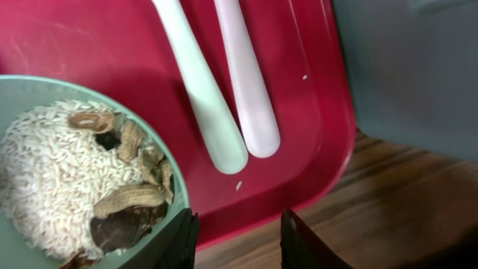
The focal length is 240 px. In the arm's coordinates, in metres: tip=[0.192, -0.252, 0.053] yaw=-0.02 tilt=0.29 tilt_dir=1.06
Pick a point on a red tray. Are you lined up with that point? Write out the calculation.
Red tray: pixel (92, 43)
Going straight down, the gripper lands at: (225, 171)
Gap right in the picture: about -0.071 m
Gap up in the picture: about 0.074 m
Picture right, in the arm's axes = (cos(yaw), sin(yaw)) = (cos(-0.02), sin(-0.02)) = (1.000, -0.020)
Picture up, in the arm's axes = (-sin(yaw), cos(yaw)) = (0.020, 1.000)
Move = gap right * picture right + gap up * picture up = -0.071 * (1.000, -0.020) + 0.074 * (0.020, 1.000) = (-0.070, 0.075) m
New position = tip + move = (0.192, -0.252) + (-0.070, 0.075) = (0.122, -0.177) m
Length of the move = sqrt((-0.070)^2 + 0.075^2) = 0.103 m
Lined up (within 0.02 m)? 0.103 >= 0.02, so no
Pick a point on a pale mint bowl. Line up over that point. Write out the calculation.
Pale mint bowl: pixel (28, 92)
Going straight down, the gripper lands at: (225, 171)
Gap right in the picture: about -0.092 m
Gap up in the picture: about 0.048 m
Picture right, in the arm's axes = (cos(yaw), sin(yaw)) = (cos(-0.02), sin(-0.02)) = (1.000, -0.020)
Picture up, in the arm's axes = (-sin(yaw), cos(yaw)) = (0.020, 1.000)
Move = gap right * picture right + gap up * picture up = -0.092 * (1.000, -0.020) + 0.048 * (0.020, 1.000) = (-0.091, 0.050) m
New position = tip + move = (0.192, -0.252) + (-0.091, 0.050) = (0.101, -0.202) m
Length of the move = sqrt((-0.091)^2 + 0.050^2) = 0.104 m
Lined up before moving (within 0.02 m)? 0.104 >= 0.02, so no
